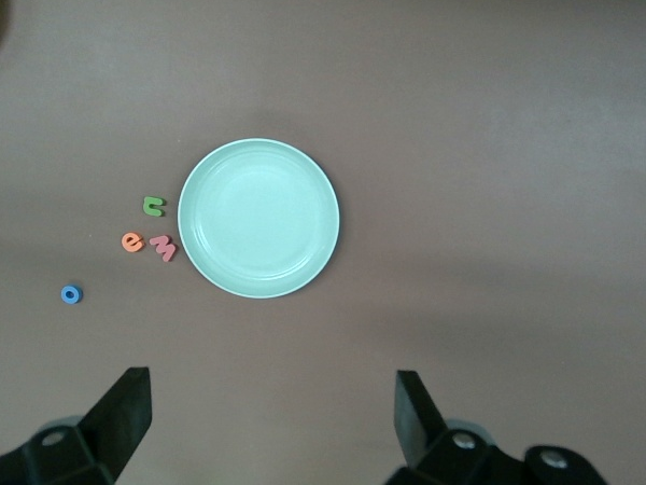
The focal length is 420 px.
To point right at the green plate @ (258, 218), I need to shift 43 mm left and 29 mm up.
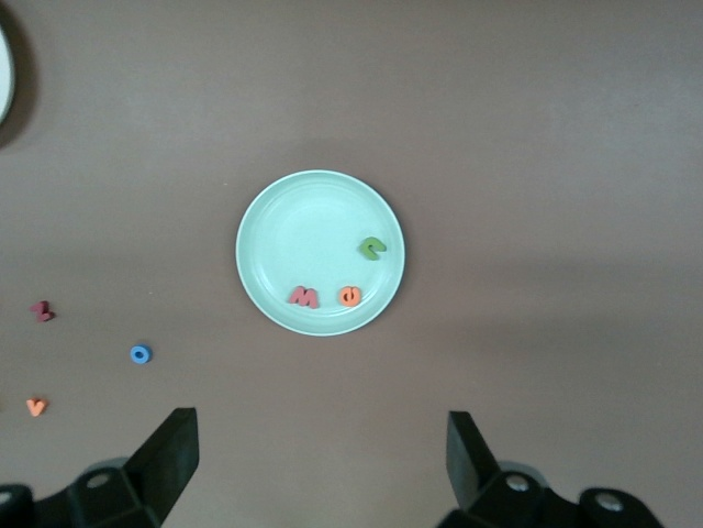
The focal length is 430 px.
To point right at the green plate @ (298, 235), I need to shift 53 mm left and 54 mm up.
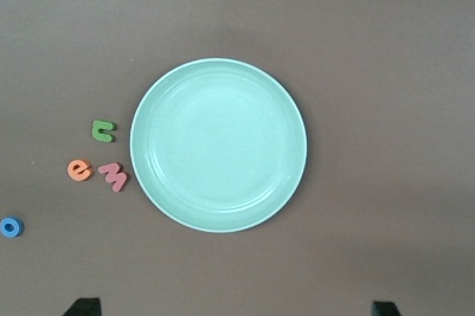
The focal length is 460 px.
To point right at the green plate @ (218, 146), I need to shift 46 mm left and 15 mm up.
